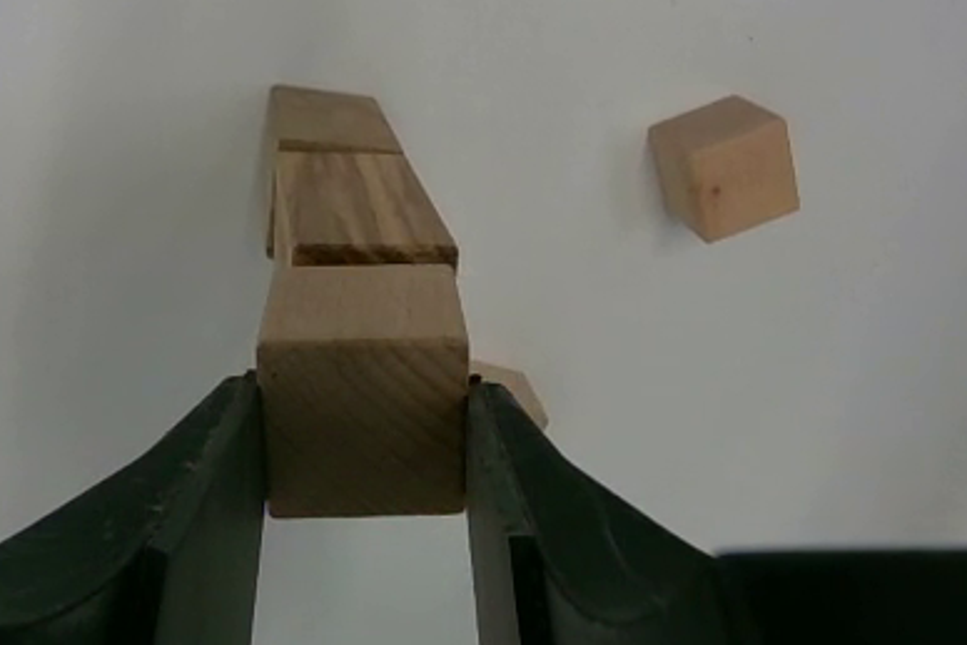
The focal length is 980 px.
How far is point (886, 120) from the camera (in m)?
0.308
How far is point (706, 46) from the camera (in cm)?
28.9
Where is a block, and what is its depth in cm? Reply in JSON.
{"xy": [365, 339], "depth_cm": 14.1}
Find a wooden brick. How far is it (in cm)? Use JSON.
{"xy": [347, 207], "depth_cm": 18.6}
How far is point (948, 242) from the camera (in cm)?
33.0
